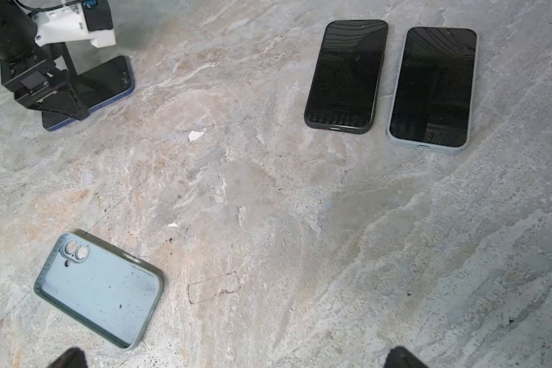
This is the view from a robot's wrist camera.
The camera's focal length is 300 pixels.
If you cut the photo vertically between the pale-cased phone at pixel column 432, row 85 and the white scrap at pixel column 195, row 135, would the white scrap at pixel column 195, row 135 be on the right-hand piece?
no
Would a robot be mistaken if it reported that the black-cased phone at pixel column 347, row 75 appears left of the white scrap at pixel column 195, row 135 in the camera image?
yes
If the pale-cased phone at pixel column 432, row 85 were exchanged with the black-cased phone at pixel column 347, row 75, would the pale-cased phone at pixel column 432, row 85 have to travel leftward in the camera's view?
yes
